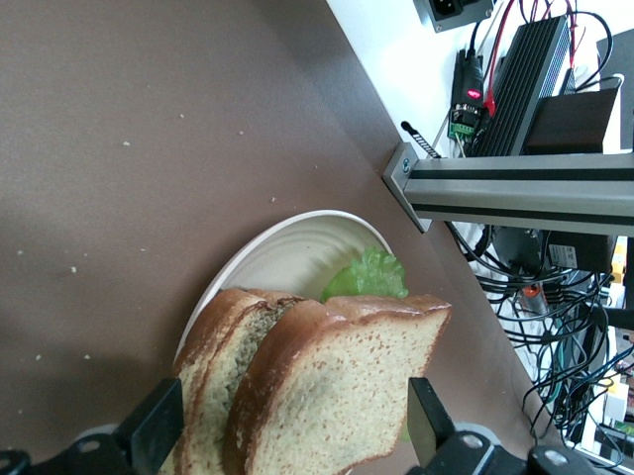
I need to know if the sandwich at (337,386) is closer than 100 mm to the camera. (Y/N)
N
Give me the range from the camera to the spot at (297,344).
166 mm
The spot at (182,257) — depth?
203 mm
